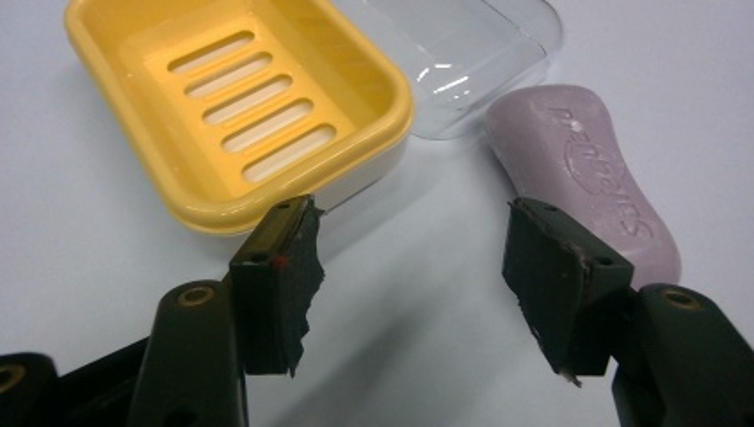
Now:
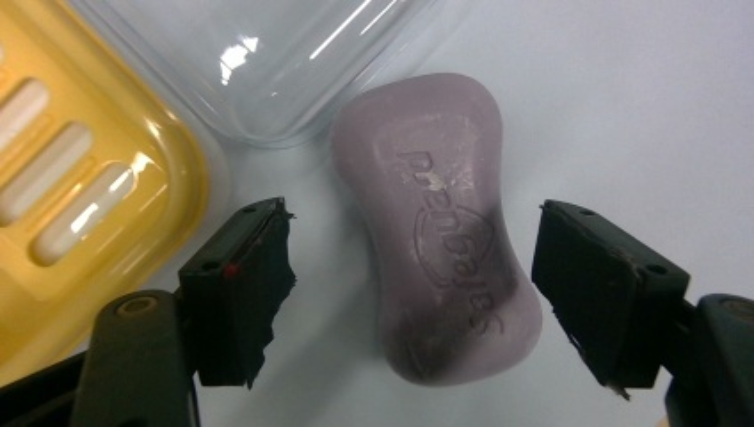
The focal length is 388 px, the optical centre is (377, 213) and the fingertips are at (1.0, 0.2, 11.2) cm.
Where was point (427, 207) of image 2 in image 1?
[572, 140]
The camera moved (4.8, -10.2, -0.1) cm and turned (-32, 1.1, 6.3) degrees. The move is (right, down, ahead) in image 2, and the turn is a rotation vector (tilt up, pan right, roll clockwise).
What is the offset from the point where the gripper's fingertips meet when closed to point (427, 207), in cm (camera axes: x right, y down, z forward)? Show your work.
In image 1: (572, 140)
Lens distortion: small
With the camera's turn undone = (572, 140) rotated by (32, -1.1, -6.3) degrees = (603, -174)
Parallax in y = -174 - 207 = -381 px
Pixels from centre = -174 - 213 = -387 px
Depth = (focal length * move down - pixels from centre * move ahead) / parallax = (388 * (-10.2) - (-387) * (-0.1)) / (-381) = (-3957.6 - 38.7) / (-381) = -3996.3 / (-381) = 10.5 cm
Right of the camera = (x - centre x) * depth / focal length = (427 - 377) * 10.5 / 388 = 1.4 cm
Down from the camera = (y - centre y) * depth / focal length = (207 - 213) * 10.5 / 388 = -0.2 cm
From the fingertips = (right, down, depth) - fingertips = (1.4, -0.2, 10.5) - (1.0, 0.2, 11.2) = (0.4, -0.4, -0.7) cm
Would the fingertips close on that exact spot? yes
